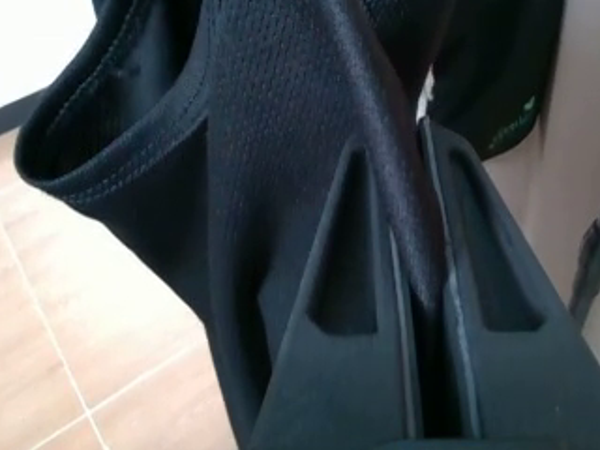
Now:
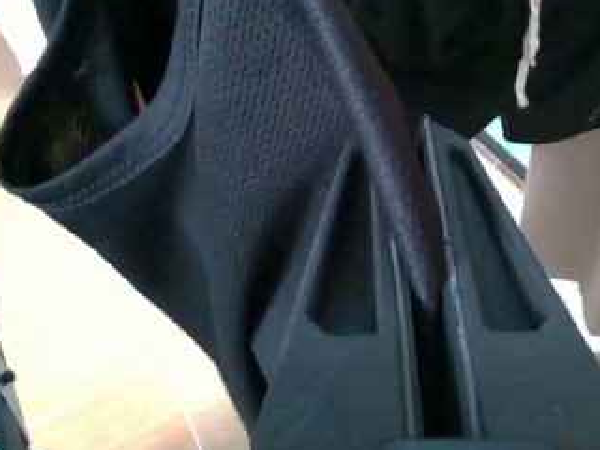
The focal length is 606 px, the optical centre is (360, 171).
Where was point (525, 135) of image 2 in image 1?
hidden
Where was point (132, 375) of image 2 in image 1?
[57, 443]
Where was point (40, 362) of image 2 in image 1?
out of view
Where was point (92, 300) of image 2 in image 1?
[11, 368]
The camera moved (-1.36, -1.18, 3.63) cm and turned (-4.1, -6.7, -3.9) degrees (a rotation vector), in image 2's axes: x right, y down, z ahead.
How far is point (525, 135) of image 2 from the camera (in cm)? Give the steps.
Same point in image 1: hidden, so can't triangulate
Depth ~ 78.7 cm
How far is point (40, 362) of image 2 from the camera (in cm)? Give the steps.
Same point in image 1: out of view, so can't triangulate
Depth ~ 136.3 cm
